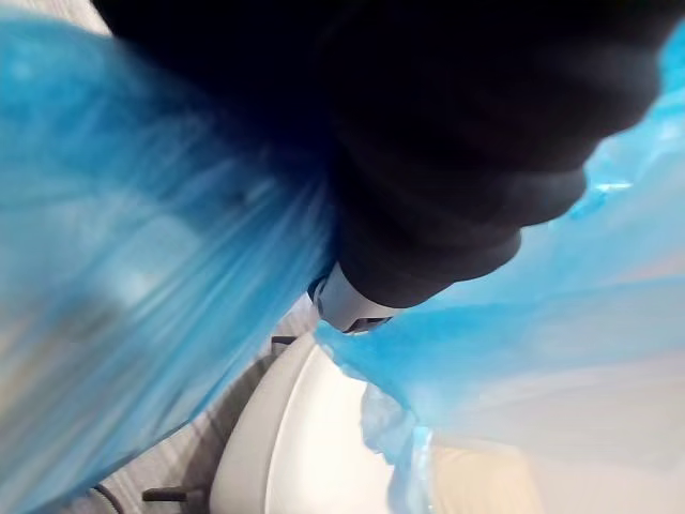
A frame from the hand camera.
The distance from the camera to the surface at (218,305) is 0.10m.
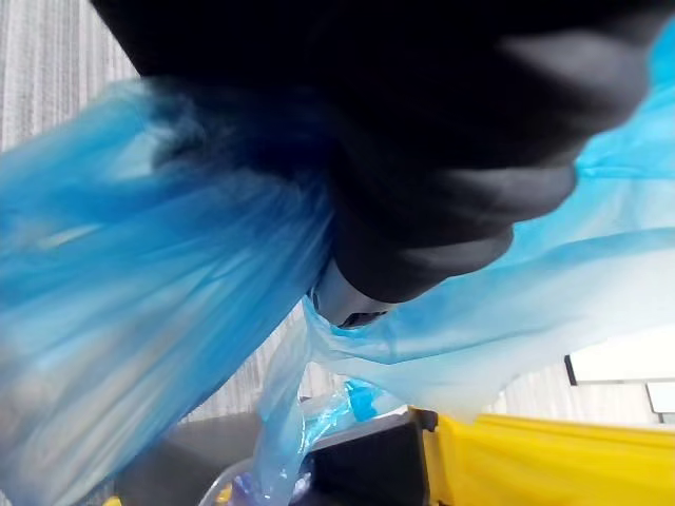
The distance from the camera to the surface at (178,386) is 0.09m.
